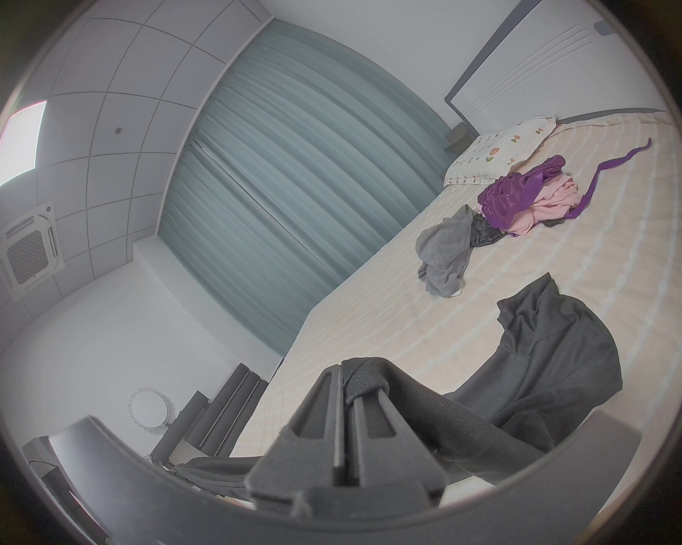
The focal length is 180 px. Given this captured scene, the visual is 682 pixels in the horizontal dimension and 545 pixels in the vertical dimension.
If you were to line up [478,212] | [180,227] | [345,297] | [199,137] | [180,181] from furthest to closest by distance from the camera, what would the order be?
1. [180,227]
2. [180,181]
3. [199,137]
4. [345,297]
5. [478,212]

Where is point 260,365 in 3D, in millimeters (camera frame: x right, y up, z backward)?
(-1128, -1298, -2297)

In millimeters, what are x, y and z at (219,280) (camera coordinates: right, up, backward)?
(-1616, -102, -2194)

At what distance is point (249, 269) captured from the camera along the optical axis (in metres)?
2.028

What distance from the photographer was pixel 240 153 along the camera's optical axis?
1.502 m

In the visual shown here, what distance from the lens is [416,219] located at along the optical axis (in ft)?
3.848

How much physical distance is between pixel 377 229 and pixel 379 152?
2.147 feet

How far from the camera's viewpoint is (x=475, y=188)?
27.51 inches

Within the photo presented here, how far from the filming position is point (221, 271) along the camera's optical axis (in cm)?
212.5

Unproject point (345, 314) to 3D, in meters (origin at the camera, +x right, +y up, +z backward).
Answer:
(0.025, -0.209, -0.910)

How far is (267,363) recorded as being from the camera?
2.389m

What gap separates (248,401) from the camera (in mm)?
1835

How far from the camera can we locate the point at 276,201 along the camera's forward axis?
1.650m

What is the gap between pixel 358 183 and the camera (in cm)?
146.9

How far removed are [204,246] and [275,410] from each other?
7.288 feet

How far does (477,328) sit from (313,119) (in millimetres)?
1819

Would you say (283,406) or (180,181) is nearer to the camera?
(283,406)

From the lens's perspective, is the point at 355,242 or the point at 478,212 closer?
the point at 478,212

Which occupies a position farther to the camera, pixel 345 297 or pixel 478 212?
pixel 345 297

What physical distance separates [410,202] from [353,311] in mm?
1124

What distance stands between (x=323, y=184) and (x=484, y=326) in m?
1.576

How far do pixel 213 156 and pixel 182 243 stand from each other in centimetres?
133.0

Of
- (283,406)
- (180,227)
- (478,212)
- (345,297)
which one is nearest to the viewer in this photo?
(478,212)
